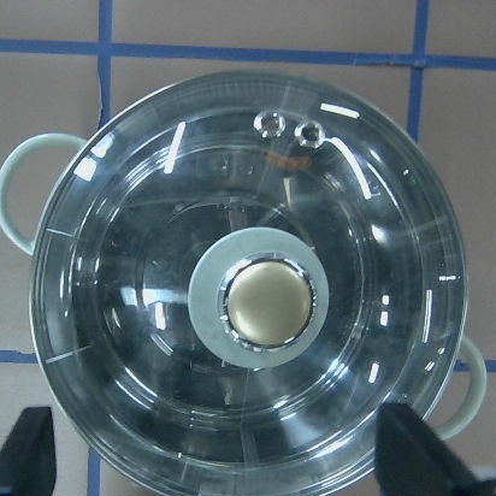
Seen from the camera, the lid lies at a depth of 25.0 centimeters.
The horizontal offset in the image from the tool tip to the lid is 2.1 centimeters to the right.
